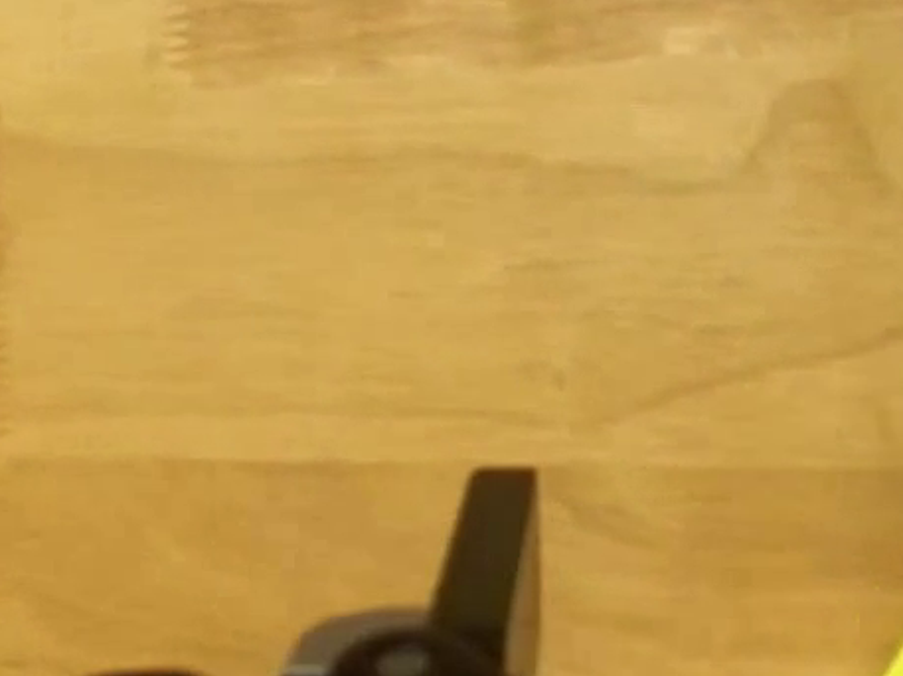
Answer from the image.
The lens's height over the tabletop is 26 centimetres.
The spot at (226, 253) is 0 centimetres above the tabletop.
